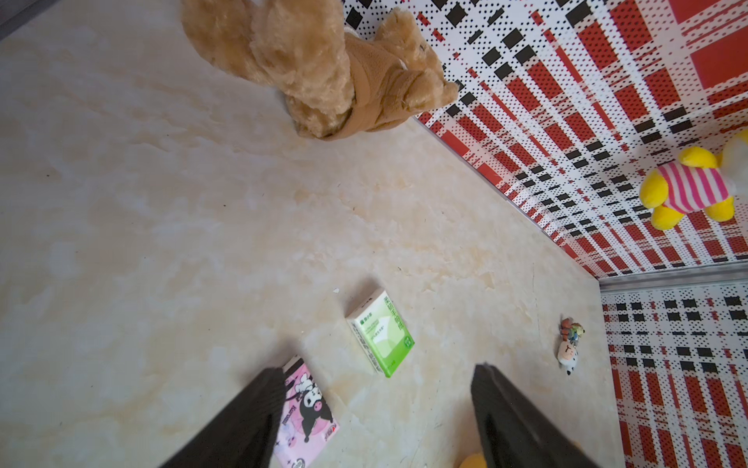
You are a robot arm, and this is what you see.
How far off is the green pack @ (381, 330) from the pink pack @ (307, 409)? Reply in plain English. 99 millimetres or so.
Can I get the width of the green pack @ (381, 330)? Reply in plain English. Approximately 57 millimetres.
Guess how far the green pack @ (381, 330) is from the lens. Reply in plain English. Estimated at 290 millimetres.
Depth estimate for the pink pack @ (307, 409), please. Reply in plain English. About 231 millimetres from the camera.
